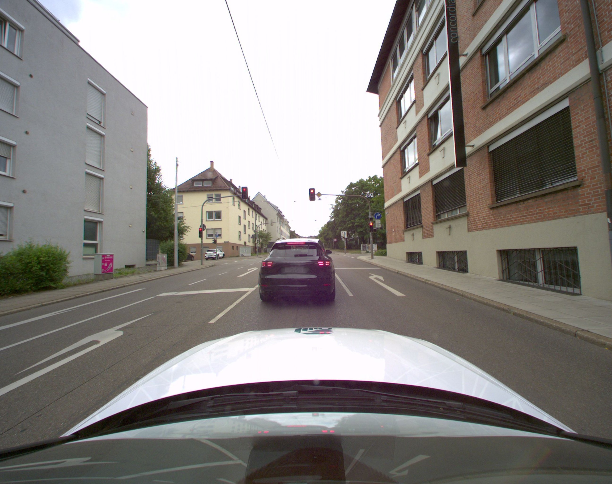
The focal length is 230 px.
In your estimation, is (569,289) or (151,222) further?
(151,222)

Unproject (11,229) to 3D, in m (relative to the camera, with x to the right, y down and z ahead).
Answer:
(-13.09, -0.50, 10.02)

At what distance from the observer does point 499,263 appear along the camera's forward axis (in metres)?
7.97

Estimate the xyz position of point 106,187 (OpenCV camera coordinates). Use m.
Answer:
(-13.00, -3.32, 14.64)

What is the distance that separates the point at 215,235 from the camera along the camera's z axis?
1485 inches

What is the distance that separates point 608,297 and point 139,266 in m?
22.9

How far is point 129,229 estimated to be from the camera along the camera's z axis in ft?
53.7

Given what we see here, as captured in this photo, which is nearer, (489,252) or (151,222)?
(489,252)

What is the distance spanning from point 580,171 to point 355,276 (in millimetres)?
7292

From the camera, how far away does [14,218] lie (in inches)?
397

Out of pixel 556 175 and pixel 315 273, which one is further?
pixel 556 175

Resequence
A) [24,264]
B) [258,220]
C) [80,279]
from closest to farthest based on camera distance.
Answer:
[24,264] → [80,279] → [258,220]

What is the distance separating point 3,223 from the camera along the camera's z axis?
9.80 meters

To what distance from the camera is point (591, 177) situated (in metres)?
5.27

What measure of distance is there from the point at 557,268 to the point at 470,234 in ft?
11.2

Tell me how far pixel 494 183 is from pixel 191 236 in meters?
39.3

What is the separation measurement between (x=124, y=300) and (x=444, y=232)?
13114 mm

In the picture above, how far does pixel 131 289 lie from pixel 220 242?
96.2ft

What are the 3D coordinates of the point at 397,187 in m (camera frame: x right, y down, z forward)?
(6.50, -3.89, 17.11)

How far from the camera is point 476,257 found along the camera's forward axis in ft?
29.4

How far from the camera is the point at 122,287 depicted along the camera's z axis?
9.87m

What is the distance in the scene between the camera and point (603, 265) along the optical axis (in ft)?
16.7

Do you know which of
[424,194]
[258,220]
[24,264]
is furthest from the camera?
[258,220]
